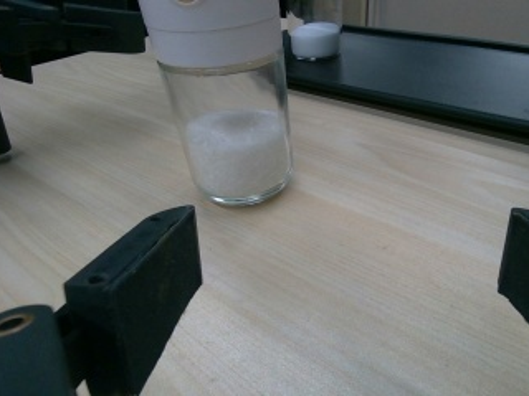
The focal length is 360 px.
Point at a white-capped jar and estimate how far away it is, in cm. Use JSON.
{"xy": [232, 124], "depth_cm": 16.9}
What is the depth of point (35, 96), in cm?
34.9
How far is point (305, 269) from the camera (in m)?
0.169
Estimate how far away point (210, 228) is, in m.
0.193
